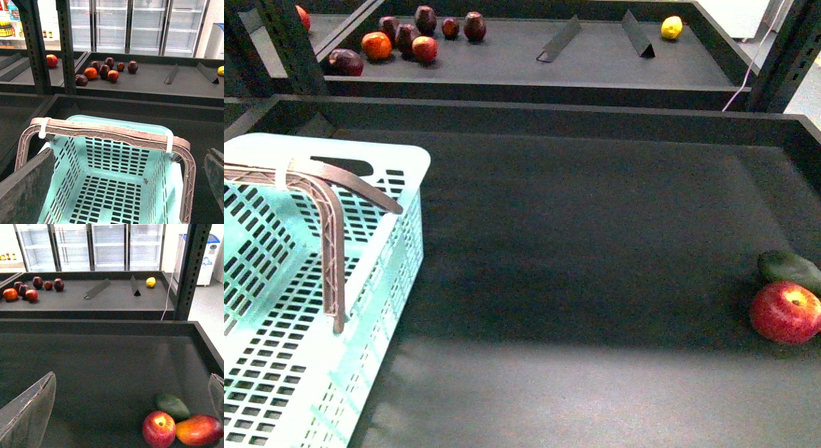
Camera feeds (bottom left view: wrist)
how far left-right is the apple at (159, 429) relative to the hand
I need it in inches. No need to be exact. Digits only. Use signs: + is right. 3
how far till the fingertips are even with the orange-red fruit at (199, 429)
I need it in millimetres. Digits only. 194
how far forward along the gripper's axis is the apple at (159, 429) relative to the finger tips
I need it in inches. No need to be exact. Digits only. 7
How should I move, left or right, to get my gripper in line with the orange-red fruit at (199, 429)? right
